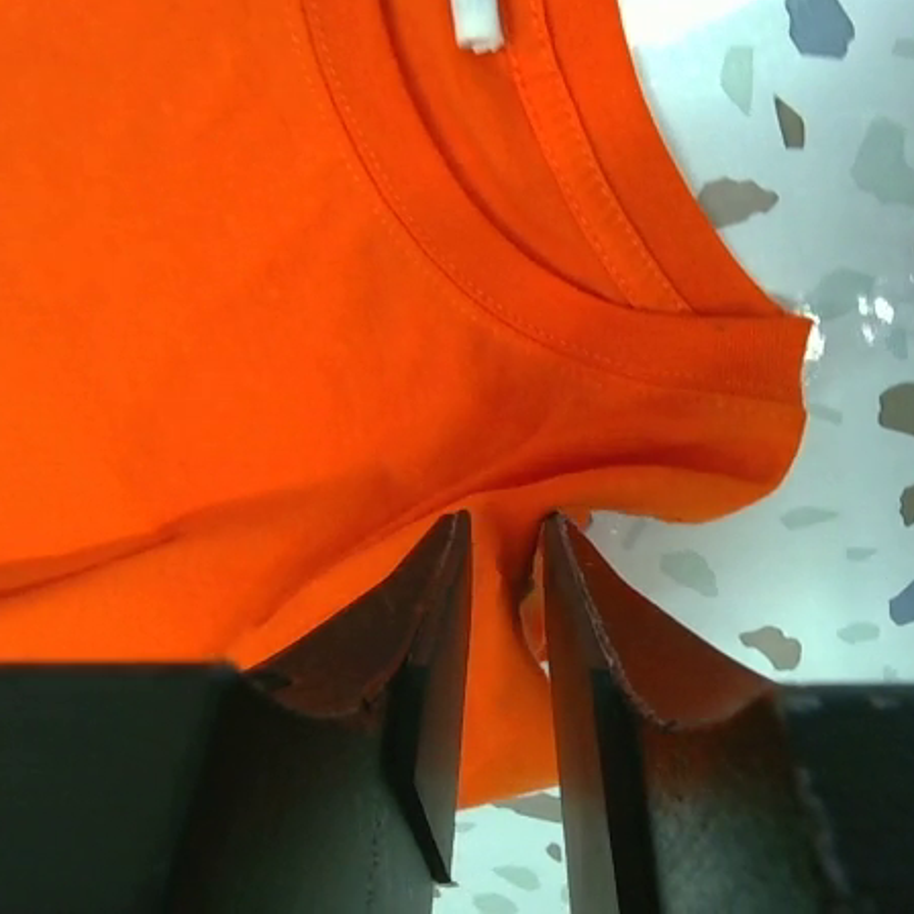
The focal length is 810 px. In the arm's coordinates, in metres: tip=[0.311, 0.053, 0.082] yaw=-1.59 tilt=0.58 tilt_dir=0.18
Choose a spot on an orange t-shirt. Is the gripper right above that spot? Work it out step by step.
Orange t-shirt: at (239, 280)
Where the gripper would land: (540, 428)
Offset right in the picture ≈ -0.080 m
Offset up in the picture ≈ 0.037 m
Picture right, in the arm's axes = (cos(yaw), sin(yaw)) = (cos(-1.59), sin(-1.59)) = (-0.019, -1.000)
Picture up, in the arm's axes = (-sin(yaw), cos(yaw)) = (1.000, -0.019)
Move = offset right * picture right + offset up * picture up = -0.080 * (-0.019, -1.000) + 0.037 * (1.000, -0.019) = (0.039, 0.079) m
Goal = tip + move = (0.311, 0.053) + (0.039, 0.079) = (0.350, 0.132) m
Distance to move = sqrt(0.039^2 + 0.079^2) = 0.088 m
Lined up (within 0.02 m)? 0.088 >= 0.02, so no
